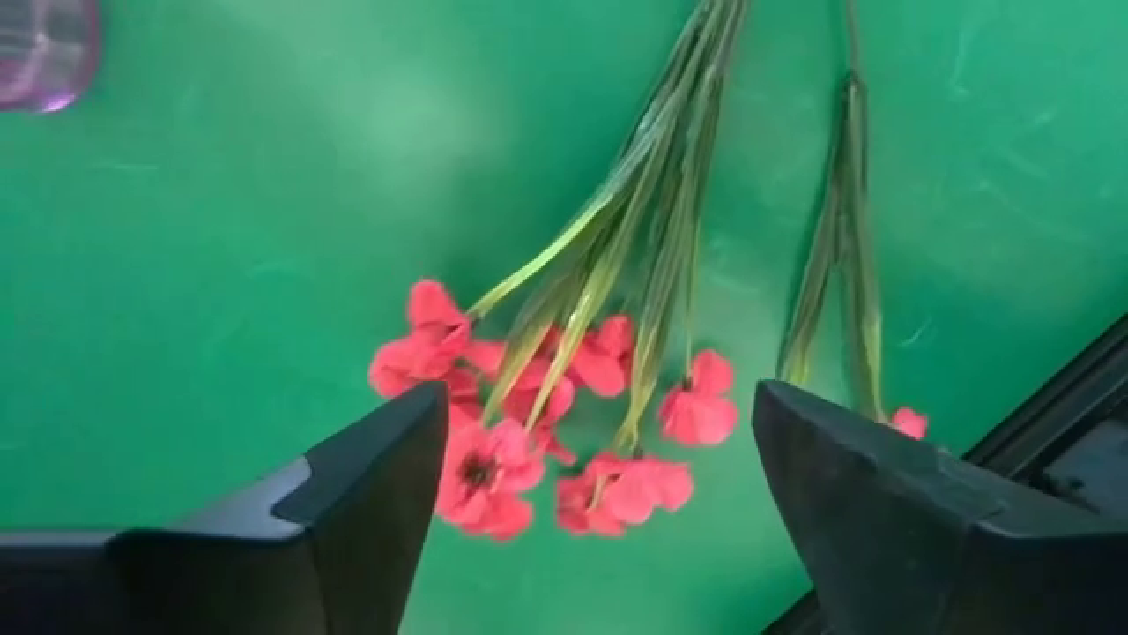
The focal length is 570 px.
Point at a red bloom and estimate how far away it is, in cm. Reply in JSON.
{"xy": [698, 415], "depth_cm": 19.8}
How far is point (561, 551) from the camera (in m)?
0.247
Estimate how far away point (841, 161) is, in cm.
18.6
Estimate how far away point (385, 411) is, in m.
0.088
